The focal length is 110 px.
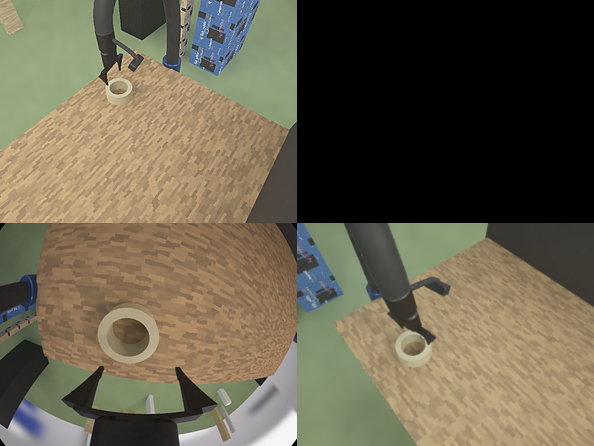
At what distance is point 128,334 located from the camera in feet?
0.794

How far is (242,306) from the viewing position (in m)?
0.227

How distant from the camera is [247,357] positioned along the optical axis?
1.035 feet

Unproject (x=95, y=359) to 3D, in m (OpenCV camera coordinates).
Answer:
(-0.139, 0.066, 0.267)

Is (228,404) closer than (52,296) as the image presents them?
No

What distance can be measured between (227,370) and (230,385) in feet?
7.516

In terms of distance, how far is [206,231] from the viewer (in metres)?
0.147

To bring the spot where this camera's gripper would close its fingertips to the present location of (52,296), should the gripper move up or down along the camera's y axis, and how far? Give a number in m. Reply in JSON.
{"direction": "up", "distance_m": 0.130}

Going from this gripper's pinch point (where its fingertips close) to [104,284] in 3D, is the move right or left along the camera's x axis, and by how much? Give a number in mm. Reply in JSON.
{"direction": "left", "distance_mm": 75}

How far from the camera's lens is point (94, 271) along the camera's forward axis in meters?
0.178

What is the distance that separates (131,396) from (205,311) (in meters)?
1.793

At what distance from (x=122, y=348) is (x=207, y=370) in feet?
0.885

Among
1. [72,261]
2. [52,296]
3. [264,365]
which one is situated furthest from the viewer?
[264,365]

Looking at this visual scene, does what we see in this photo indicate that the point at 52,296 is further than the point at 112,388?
No

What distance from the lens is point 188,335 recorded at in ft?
0.829

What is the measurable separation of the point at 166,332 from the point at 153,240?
0.196 m

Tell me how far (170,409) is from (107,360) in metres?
2.264

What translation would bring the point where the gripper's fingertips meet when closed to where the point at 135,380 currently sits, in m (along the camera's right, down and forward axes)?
(-0.163, 0.598, 1.317)

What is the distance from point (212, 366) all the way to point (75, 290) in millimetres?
422

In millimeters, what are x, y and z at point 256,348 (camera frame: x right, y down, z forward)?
(437, 55, 302)

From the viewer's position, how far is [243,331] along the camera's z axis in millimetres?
261

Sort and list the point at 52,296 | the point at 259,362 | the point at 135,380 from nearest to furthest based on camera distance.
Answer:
the point at 52,296 → the point at 259,362 → the point at 135,380

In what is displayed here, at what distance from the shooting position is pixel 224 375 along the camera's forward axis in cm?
33.9

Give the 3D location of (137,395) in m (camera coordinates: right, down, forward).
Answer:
(-0.173, 0.969, 1.605)

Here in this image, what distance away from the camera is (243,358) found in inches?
12.40

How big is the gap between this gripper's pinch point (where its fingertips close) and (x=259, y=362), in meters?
0.600
